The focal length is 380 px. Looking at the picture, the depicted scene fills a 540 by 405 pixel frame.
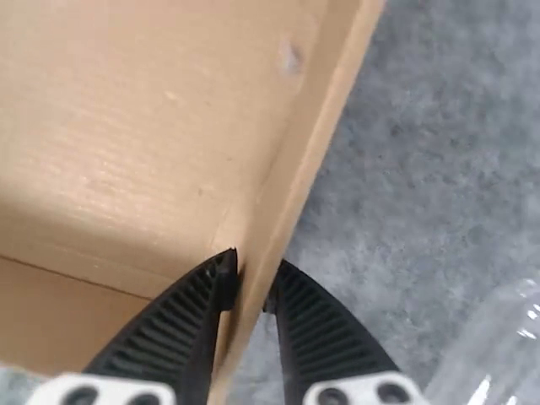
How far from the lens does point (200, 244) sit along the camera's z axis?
0.515ft

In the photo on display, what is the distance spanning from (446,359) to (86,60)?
186 millimetres

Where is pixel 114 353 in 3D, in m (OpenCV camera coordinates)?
(-0.035, 0.032, 0.083)

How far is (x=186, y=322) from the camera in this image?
0.096m

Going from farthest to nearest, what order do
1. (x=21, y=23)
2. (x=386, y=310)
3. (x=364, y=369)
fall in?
1. (x=386, y=310)
2. (x=21, y=23)
3. (x=364, y=369)

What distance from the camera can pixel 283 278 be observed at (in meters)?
0.114

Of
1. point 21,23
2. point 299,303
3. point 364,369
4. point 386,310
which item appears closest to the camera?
point 364,369

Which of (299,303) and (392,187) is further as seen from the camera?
(392,187)

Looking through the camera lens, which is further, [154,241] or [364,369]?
[154,241]

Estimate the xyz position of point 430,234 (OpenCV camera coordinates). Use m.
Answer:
(0.060, 0.012, 0.151)

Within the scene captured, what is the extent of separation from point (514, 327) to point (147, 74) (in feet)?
0.587

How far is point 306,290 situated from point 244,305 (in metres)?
0.020

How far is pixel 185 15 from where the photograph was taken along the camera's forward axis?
130 mm

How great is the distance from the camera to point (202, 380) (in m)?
0.095

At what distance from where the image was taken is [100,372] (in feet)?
0.255

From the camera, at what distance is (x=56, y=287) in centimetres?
15.2

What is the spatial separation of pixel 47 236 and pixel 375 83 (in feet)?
0.461

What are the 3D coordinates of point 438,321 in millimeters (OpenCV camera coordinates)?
(67, 49, 160)

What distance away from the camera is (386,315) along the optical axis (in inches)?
6.25

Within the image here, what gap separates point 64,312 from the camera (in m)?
0.144

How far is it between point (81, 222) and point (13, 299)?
3.6 centimetres

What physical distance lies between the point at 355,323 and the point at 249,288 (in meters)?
0.033
